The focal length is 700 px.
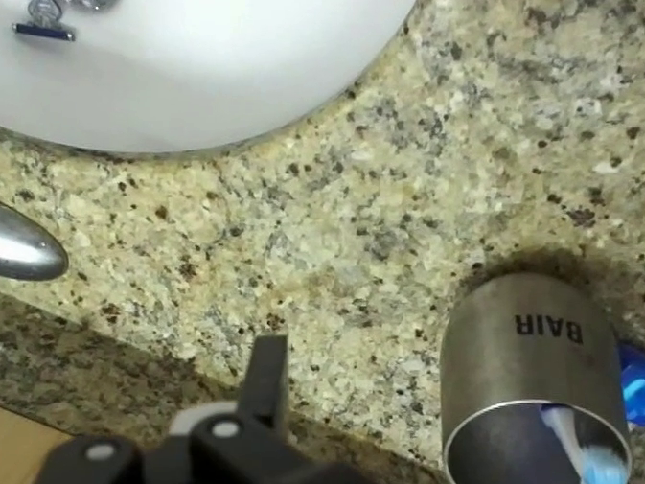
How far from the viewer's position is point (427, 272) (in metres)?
0.39

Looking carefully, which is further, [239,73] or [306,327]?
[306,327]

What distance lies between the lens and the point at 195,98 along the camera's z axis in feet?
1.20

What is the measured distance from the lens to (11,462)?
0.37m

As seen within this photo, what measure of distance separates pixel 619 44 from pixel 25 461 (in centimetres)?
35.6

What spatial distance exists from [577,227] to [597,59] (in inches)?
3.31

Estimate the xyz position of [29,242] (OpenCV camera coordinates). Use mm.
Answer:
(-173, 0, 425)

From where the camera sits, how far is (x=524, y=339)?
305 millimetres

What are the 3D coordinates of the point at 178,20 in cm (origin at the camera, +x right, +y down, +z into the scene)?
(-6.8, -10.5, 34.4)

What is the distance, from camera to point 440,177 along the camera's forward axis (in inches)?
13.97

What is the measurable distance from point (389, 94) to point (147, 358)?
0.24 m

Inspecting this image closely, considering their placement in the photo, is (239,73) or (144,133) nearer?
(239,73)

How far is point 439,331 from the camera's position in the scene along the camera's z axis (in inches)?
15.89

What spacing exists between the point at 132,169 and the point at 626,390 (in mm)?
296

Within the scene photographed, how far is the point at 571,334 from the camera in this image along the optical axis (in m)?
0.31

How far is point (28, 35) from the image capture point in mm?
366
